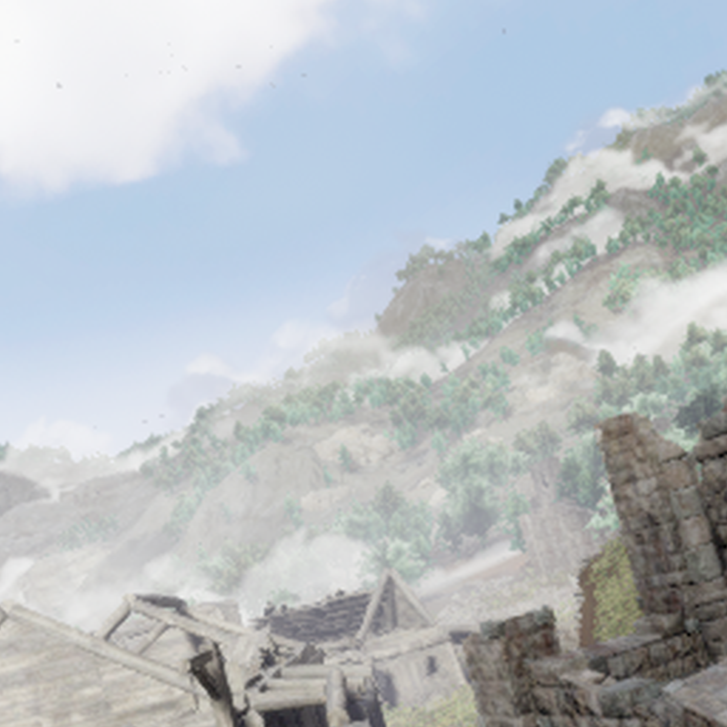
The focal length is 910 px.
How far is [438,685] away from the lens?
4054 centimetres

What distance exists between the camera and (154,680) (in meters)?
18.7

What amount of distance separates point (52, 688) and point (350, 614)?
1155 inches

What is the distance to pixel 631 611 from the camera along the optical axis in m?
25.2

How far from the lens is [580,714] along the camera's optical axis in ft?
47.4

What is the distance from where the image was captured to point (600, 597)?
89.3 ft

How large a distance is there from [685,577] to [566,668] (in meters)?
4.42

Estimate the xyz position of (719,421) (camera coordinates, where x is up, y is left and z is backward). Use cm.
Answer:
(-152, -796, -2054)

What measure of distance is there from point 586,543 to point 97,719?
63.9 m

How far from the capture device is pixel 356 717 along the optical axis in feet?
60.7

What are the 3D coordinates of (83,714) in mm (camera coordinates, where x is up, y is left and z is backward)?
(-7724, 6099, -18586)

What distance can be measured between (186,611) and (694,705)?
24184mm

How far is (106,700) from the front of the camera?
18637mm

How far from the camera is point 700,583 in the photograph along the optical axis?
18.1 meters

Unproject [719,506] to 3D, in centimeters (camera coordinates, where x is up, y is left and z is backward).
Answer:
(-335, -784, -1989)

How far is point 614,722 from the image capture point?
1376 cm
